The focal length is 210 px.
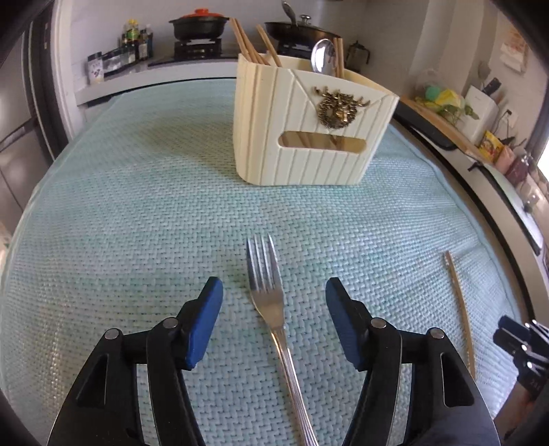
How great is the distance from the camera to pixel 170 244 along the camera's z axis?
6.40 inches

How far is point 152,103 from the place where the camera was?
35.2 centimetres

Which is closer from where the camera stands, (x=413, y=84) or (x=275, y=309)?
(x=275, y=309)

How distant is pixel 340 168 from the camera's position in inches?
8.56

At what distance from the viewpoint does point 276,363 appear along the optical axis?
4.68 inches

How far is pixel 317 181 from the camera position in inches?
8.95

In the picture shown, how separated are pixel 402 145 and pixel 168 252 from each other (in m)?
0.48

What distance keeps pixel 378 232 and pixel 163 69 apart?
0.64 metres

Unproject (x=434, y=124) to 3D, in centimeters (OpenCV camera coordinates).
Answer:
(42.5, -27.1, 38.7)

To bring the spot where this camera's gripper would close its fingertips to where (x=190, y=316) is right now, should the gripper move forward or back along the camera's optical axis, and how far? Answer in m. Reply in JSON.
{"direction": "back", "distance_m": 0.050}

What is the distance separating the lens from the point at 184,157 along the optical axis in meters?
0.23

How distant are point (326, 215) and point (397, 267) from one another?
0.09 meters

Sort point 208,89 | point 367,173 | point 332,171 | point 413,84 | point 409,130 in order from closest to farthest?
point 332,171 → point 367,173 → point 208,89 → point 409,130 → point 413,84

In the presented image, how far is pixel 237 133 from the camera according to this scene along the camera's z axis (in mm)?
212

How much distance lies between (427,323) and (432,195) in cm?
23.3

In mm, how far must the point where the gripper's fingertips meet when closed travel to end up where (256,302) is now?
24

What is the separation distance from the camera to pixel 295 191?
225 millimetres

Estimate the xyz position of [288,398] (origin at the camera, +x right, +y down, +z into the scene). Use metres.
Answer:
(0.010, 0.110, 0.103)

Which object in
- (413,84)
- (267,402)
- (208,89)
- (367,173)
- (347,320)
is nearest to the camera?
(347,320)

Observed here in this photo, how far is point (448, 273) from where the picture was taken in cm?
18.3

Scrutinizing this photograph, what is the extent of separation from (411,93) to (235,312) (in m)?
1.04

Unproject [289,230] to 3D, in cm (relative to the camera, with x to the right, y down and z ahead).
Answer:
(1.5, 0.3, 18.8)

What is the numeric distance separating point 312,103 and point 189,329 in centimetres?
17.6

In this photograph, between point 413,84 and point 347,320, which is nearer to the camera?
point 347,320

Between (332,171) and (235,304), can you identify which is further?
(332,171)

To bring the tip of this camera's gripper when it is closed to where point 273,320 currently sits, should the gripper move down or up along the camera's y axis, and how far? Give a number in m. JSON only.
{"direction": "down", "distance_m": 0.029}

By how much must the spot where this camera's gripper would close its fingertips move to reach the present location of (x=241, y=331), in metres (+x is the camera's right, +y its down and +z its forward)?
(-0.021, 0.035, -0.001)
